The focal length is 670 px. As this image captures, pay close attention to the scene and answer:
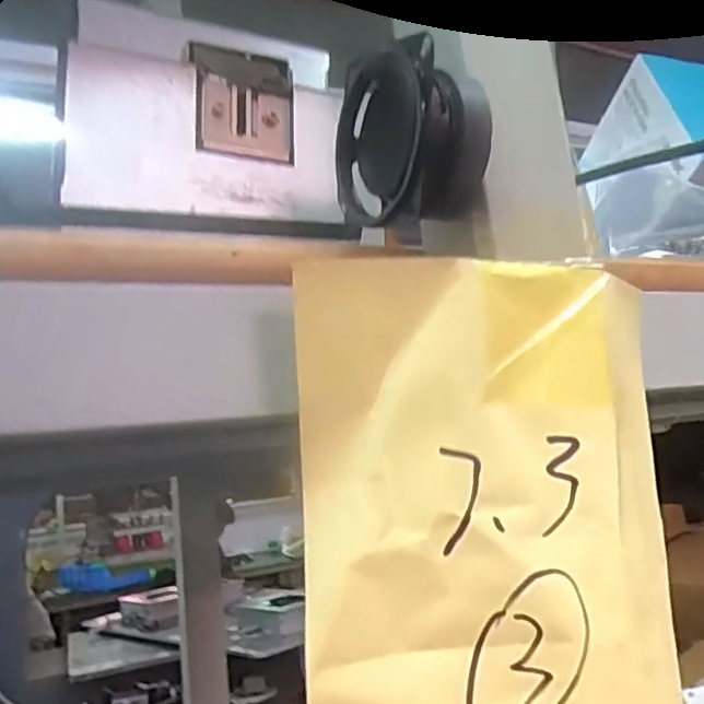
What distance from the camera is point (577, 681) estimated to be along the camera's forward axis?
6.70 inches

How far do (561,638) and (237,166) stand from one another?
0.192 m

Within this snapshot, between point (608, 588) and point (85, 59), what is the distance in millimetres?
240

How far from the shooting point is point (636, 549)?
0.612 feet

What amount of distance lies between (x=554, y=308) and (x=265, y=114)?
0.139 meters

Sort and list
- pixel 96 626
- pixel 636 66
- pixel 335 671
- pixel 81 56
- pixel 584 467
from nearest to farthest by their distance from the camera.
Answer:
pixel 335 671 < pixel 584 467 < pixel 81 56 < pixel 636 66 < pixel 96 626

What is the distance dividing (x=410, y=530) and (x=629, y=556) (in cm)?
6.3

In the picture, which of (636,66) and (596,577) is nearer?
(596,577)

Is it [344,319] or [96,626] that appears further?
[96,626]

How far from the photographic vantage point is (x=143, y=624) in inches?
88.34

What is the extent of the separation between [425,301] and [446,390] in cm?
2.6

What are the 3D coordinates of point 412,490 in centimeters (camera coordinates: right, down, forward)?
(1.6, 3.6, 17.4)

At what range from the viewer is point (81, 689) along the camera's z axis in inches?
65.04

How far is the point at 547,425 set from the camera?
0.609 feet

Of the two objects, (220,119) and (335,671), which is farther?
(220,119)

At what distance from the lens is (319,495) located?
0.576 ft

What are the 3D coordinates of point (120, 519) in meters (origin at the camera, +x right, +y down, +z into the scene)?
(-0.711, 0.516, 2.056)

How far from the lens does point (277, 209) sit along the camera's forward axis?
252 millimetres

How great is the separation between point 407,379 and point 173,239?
0.260 ft

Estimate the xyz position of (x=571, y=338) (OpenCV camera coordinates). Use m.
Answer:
(0.064, -0.004, 0.195)

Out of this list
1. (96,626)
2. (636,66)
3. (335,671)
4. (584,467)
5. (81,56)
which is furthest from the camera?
(96,626)

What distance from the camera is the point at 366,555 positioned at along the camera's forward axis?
0.556ft

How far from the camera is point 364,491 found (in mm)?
174
